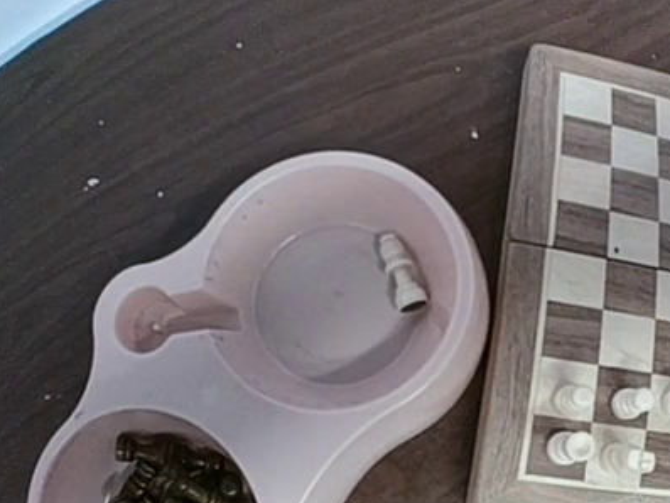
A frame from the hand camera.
**Question:** How far back is the spot at pixel (112, 267) relative to the spot at pixel (620, 221), as seen by the camera? Give it in millimeters.
**Answer:** 54

**Question:** How far back is the spot at pixel (112, 63) relative to the spot at pixel (159, 275), as seen by the camera? Give it in millimeters.
**Answer:** 125

**Question:** How far back is the spot at pixel (171, 154) relative to the spot at pixel (363, 176), as seen by the camera? Give it in millimeters.
**Answer:** 73

**Question:** Length of the straight line joining the spot at pixel (665, 63) and the spot at pixel (112, 267)? Give it in millimeters.
**Answer:** 404

**Question:** The spot at pixel (665, 63): less than 200 millimetres from camera?
**Answer:** no

**Question:** How far apart are the spot at pixel (363, 176) and the spot at pixel (620, 221) in real space, point to point? Give it in millimeters.
**Answer:** 143

